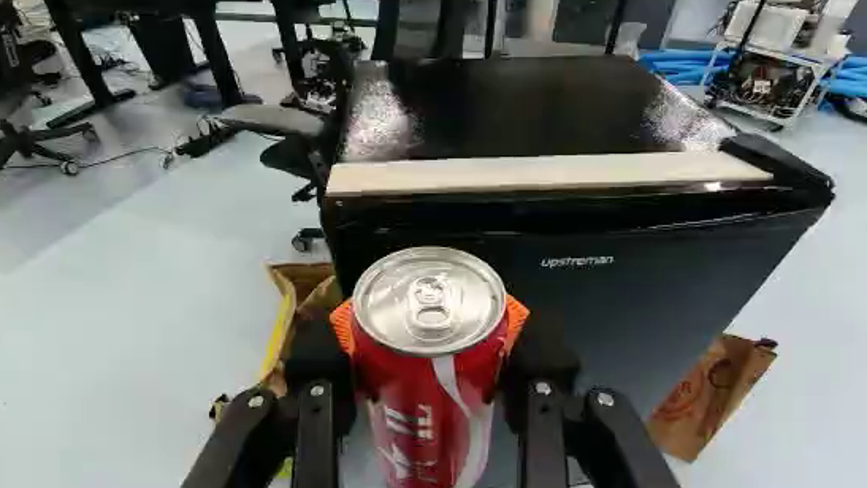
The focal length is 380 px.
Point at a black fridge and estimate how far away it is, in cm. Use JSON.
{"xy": [625, 211], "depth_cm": 35.4}
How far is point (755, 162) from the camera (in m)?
0.377
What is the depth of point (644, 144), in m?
0.419
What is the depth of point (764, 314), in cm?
123.9
